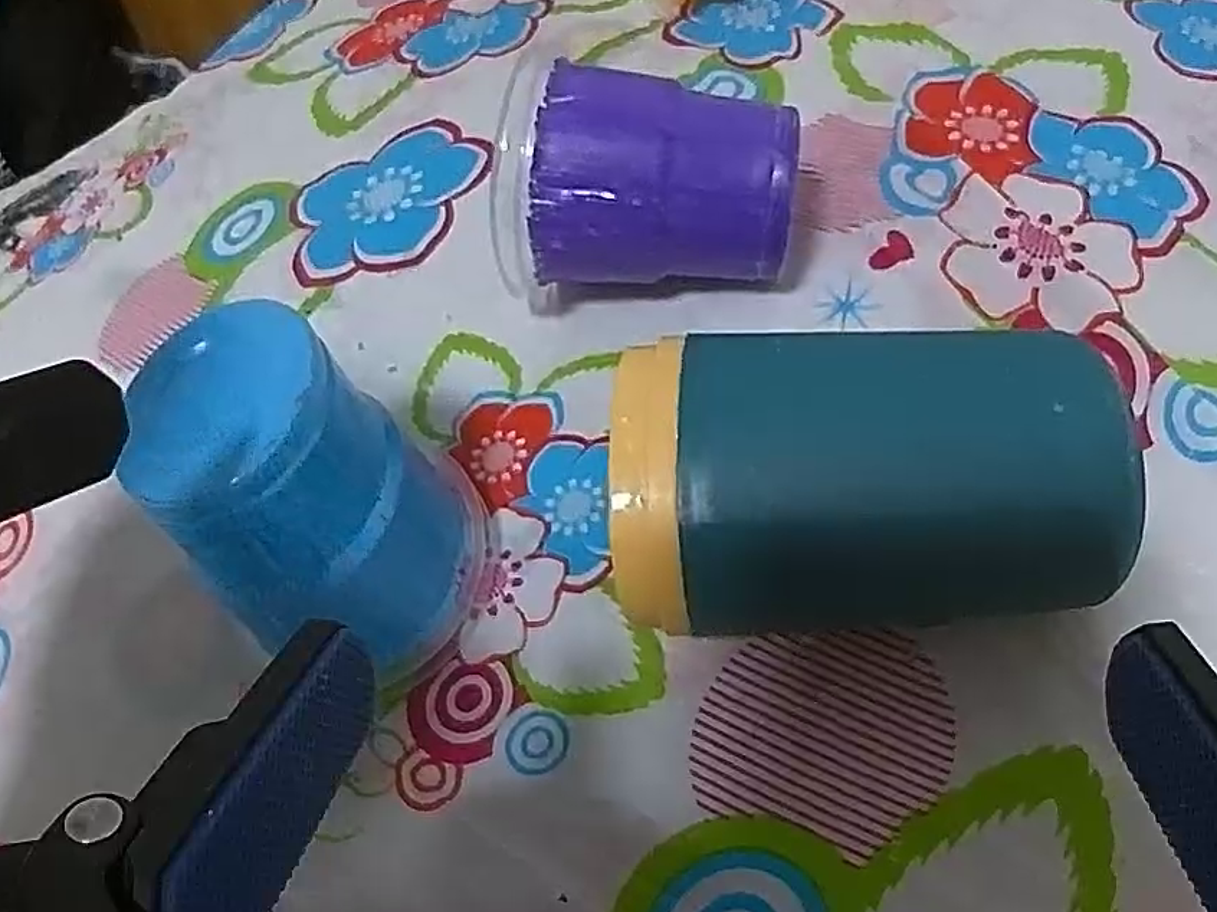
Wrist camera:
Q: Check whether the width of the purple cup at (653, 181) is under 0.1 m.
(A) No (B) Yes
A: (B)
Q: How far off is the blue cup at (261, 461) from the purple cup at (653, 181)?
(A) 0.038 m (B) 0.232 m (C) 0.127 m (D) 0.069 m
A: (C)
